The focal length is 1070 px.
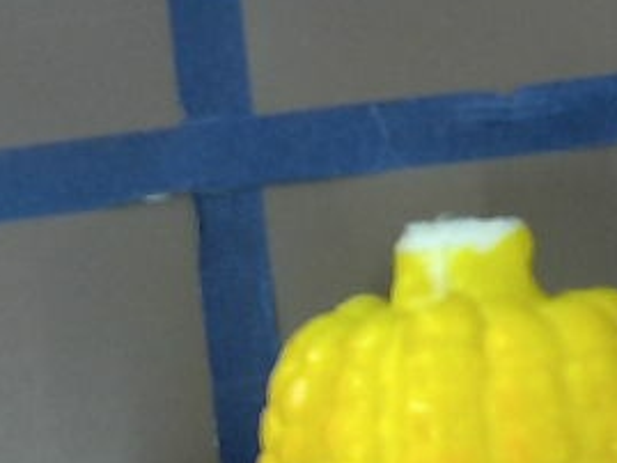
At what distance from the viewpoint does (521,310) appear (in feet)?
0.38

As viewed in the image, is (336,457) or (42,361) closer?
(336,457)

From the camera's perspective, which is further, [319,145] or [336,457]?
[319,145]

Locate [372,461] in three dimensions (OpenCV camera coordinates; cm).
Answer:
(0.7, 2.4, 10.9)

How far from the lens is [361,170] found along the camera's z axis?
0.489 ft

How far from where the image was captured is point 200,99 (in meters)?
0.15

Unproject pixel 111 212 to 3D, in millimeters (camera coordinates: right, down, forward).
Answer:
(-27, -3, 152)

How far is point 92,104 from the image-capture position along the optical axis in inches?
6.01

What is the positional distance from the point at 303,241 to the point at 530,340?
47mm

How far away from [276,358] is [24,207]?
4.1 centimetres

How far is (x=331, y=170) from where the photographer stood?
0.15 m

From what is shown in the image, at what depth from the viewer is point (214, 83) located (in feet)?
0.50

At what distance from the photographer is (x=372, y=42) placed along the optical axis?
0.15m

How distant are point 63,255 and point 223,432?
3.3 centimetres

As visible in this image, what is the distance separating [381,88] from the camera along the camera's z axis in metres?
0.15

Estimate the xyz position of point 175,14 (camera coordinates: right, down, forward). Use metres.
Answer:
(-0.018, -0.030, 0.152)

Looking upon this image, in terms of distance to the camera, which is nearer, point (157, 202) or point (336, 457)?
point (336, 457)

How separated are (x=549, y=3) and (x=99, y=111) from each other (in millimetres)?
64

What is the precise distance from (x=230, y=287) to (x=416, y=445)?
0.05 m

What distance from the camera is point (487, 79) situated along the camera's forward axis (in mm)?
148

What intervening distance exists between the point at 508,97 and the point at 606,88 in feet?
0.04
